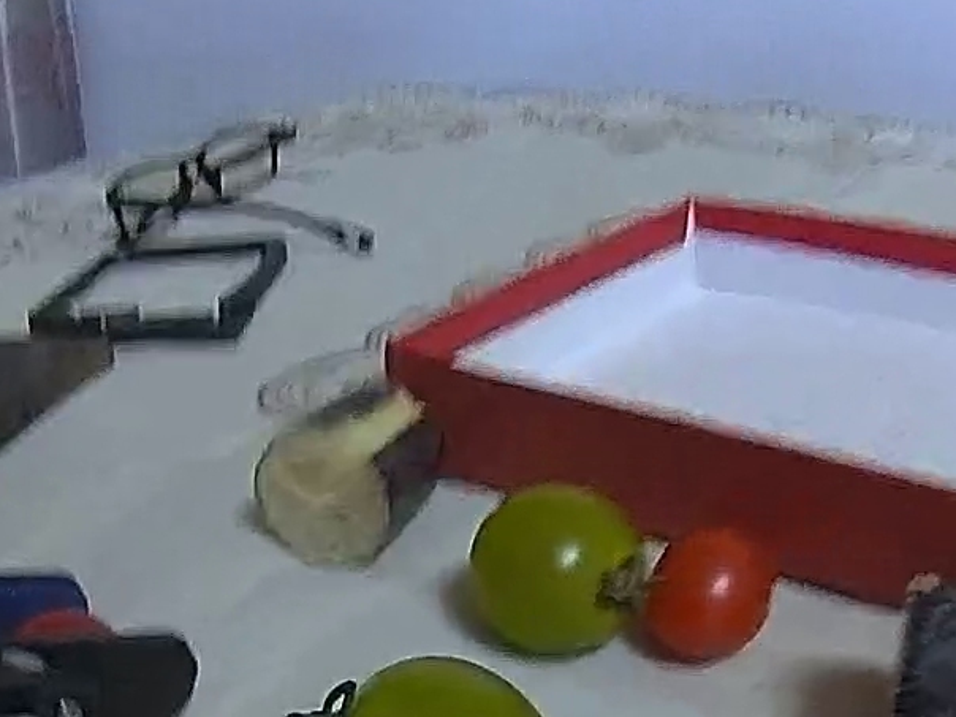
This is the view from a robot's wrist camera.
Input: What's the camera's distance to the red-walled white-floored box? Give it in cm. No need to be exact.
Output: around 33 cm
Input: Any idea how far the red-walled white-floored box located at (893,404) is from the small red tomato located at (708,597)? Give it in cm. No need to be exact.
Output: around 14 cm
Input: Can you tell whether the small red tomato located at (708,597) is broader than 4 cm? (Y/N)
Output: N
